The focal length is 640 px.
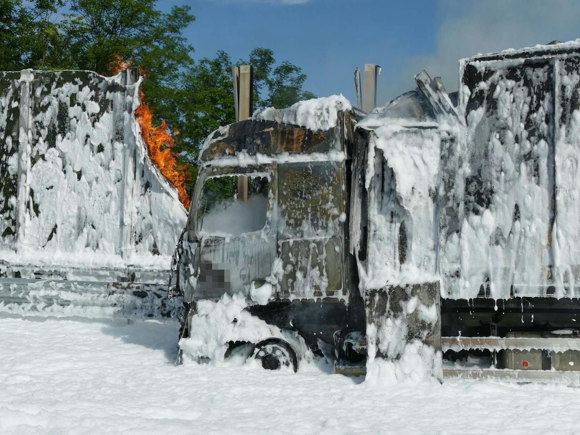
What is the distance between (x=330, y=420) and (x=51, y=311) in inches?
255

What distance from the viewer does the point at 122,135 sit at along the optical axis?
10.7m

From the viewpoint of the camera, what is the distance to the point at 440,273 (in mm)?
6064

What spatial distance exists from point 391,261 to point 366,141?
1233 mm

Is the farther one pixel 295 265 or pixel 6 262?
pixel 6 262

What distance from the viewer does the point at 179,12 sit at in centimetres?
3598

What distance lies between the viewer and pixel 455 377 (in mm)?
6110

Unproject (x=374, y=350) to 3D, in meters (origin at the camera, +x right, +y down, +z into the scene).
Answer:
(0.82, 1.29, 6.19)

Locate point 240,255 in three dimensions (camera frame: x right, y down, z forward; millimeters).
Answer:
(-533, 414, 6867)

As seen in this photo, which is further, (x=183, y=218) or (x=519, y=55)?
(x=183, y=218)

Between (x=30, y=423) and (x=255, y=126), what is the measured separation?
12.5 feet

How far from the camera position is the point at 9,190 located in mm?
11285

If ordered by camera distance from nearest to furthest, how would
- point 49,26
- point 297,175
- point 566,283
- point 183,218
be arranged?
point 566,283 → point 297,175 → point 183,218 → point 49,26

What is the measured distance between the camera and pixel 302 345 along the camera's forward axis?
22.5 feet

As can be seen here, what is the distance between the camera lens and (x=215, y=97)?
33.9 meters

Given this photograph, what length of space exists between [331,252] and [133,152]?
5.36 metres

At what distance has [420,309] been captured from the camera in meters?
6.10

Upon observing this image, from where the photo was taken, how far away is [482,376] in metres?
6.02

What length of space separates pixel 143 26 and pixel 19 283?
86.3 feet

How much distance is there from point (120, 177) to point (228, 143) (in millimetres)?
4294

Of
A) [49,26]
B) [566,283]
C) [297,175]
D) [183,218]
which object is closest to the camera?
[566,283]

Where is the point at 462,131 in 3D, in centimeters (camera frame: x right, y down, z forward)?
(164, -82, 605)

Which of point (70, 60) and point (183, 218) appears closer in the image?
point (183, 218)
